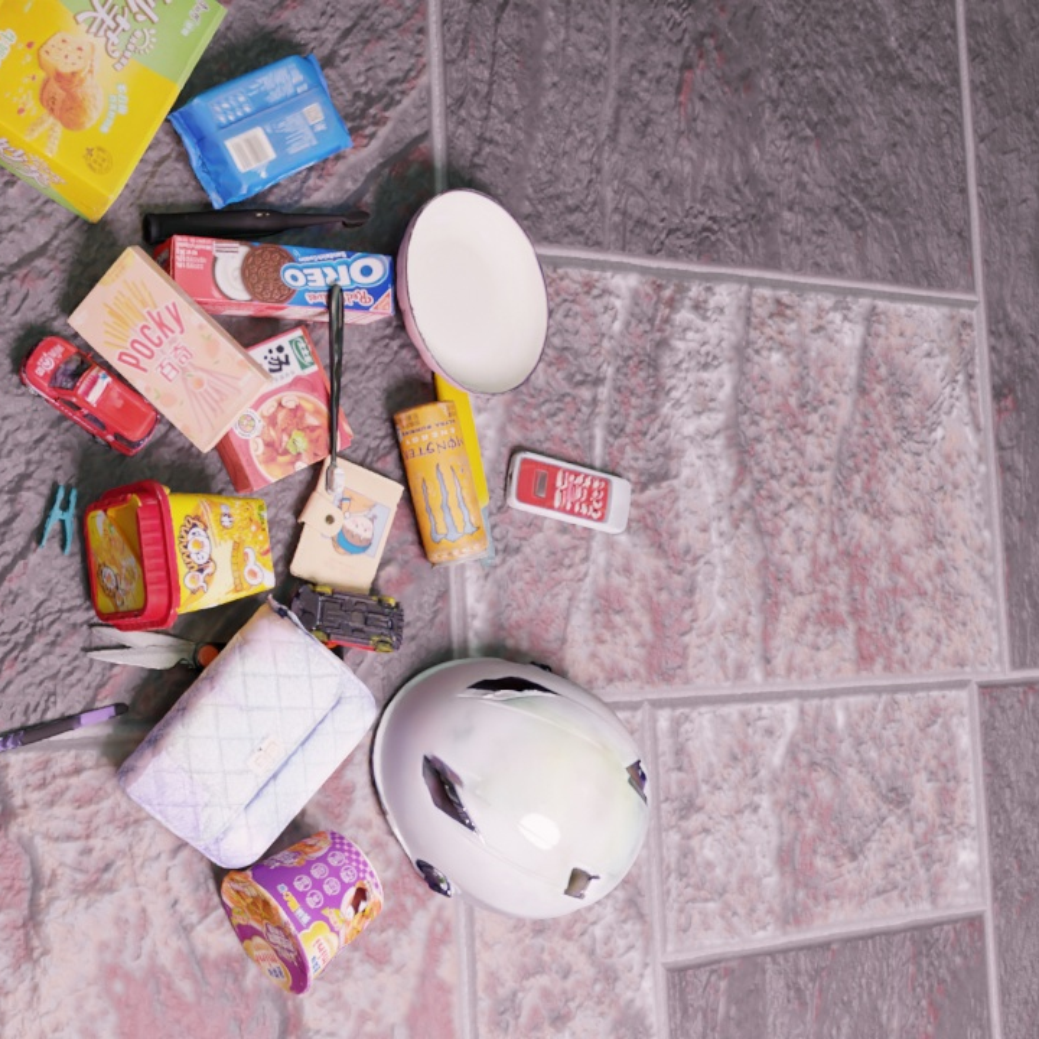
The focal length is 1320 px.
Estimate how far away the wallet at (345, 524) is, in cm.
117.3
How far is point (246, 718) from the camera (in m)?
1.033
